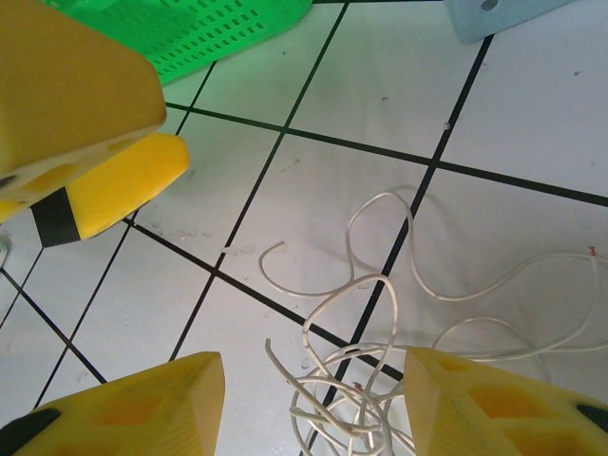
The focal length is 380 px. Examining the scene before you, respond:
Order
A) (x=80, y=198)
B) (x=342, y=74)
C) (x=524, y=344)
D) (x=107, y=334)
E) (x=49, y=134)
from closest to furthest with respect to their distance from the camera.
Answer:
(x=49, y=134), (x=524, y=344), (x=80, y=198), (x=342, y=74), (x=107, y=334)

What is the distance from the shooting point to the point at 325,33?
251mm

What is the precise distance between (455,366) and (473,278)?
9.4cm

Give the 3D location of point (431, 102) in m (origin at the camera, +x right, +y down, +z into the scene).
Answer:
(0.068, -0.069, 0.198)

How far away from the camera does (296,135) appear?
0.235m

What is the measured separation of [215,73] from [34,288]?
24.0cm

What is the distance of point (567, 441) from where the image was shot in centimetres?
5.7

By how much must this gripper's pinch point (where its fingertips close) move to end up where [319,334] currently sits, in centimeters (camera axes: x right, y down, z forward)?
(0.6, 1.7, 9.5)

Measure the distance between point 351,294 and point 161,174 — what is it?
0.109 metres

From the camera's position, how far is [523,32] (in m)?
0.185

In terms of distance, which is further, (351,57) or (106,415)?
(351,57)

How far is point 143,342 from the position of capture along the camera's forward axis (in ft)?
0.794

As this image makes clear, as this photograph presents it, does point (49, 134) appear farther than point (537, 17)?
No

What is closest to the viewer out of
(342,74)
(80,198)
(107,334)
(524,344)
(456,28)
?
(524,344)

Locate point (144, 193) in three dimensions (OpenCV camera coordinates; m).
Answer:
(-0.075, -0.018, 0.176)

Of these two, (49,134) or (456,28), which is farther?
(456,28)

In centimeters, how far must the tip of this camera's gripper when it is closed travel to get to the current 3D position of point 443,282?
9.7

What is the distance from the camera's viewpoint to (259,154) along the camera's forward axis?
24.5cm

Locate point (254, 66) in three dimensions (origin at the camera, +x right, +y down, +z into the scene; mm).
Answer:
(-36, -122, 275)

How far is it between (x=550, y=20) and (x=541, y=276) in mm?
127

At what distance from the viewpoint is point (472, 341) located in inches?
6.11

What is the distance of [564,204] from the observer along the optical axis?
15.5 centimetres

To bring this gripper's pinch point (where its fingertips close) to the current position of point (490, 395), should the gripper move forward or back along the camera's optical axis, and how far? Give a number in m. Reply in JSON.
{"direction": "back", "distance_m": 0.023}

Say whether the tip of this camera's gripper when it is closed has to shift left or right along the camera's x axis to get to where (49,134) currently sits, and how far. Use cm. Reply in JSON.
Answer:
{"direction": "left", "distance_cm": 4.4}

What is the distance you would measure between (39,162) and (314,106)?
7.63 inches

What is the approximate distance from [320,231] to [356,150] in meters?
0.050

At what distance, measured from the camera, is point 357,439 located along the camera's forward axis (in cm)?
16.4
